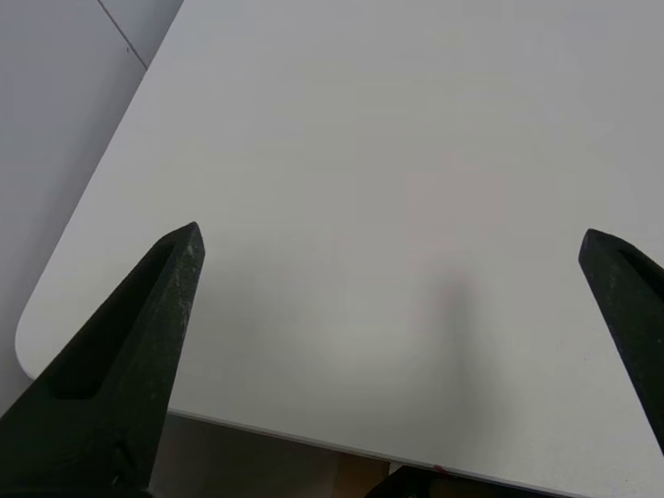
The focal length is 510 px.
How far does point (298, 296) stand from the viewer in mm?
214

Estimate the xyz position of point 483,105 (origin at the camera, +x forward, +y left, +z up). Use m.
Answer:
(0.241, -0.072, 0.068)

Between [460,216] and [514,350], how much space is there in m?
0.061

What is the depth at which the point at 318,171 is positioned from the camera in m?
0.243

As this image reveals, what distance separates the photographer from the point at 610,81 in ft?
0.755

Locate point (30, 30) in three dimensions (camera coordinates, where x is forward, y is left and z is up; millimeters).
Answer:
(252, 145, 105)

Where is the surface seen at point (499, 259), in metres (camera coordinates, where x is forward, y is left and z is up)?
(0.201, -0.067, -0.004)

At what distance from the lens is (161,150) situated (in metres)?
0.274

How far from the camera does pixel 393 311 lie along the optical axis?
0.201 m

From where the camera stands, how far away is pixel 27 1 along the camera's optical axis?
0.248 meters

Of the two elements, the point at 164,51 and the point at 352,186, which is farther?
the point at 164,51

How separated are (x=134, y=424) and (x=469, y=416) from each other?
12.7 centimetres

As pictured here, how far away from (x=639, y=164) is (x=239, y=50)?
219mm

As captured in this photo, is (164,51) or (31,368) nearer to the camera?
(31,368)

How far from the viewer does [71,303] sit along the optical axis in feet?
0.784

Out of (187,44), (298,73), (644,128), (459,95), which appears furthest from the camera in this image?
(187,44)

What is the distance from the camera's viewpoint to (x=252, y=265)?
8.91 inches

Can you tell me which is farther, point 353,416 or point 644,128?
point 644,128

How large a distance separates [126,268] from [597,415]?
0.205 m

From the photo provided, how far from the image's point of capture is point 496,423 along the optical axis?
17.2cm

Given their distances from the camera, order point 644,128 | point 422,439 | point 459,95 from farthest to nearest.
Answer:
point 459,95 > point 644,128 > point 422,439

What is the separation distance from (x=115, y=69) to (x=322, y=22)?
12.4 cm

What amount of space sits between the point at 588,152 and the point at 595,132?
0.012 metres
